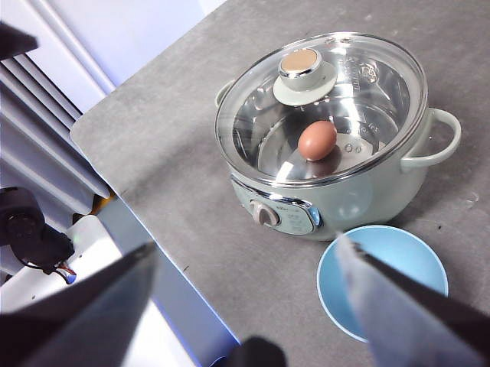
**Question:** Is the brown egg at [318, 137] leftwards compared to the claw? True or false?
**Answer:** false

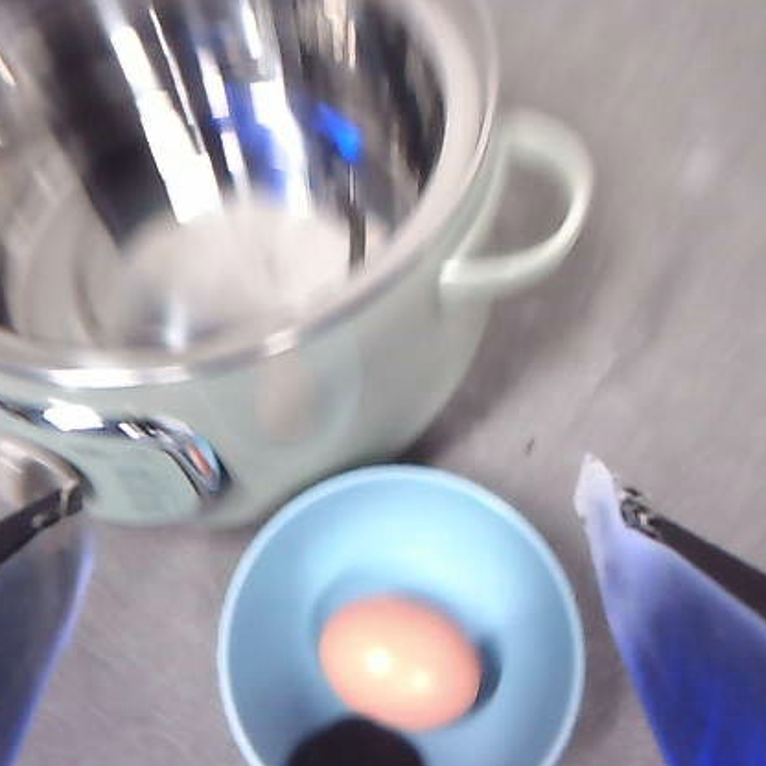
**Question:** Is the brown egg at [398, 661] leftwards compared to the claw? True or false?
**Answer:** false

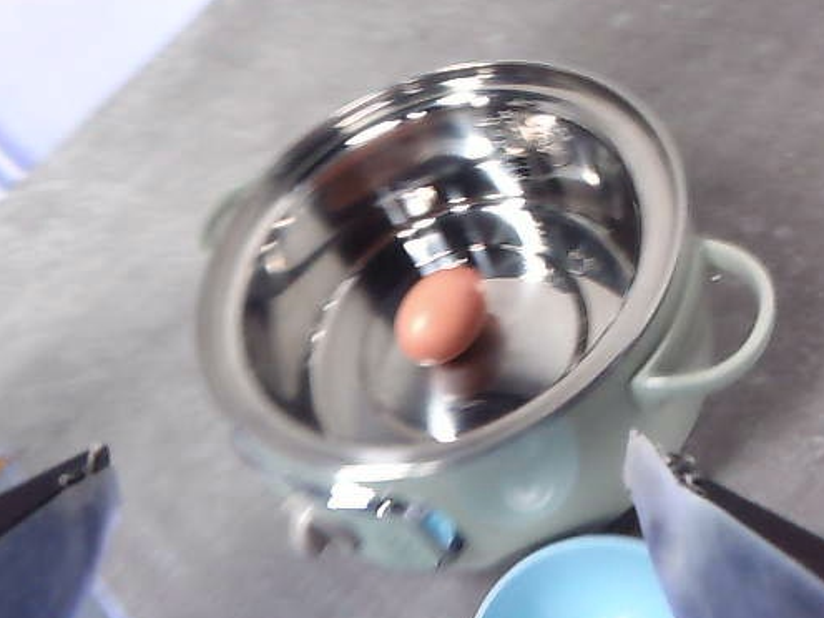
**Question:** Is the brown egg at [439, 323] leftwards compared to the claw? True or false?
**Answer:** false

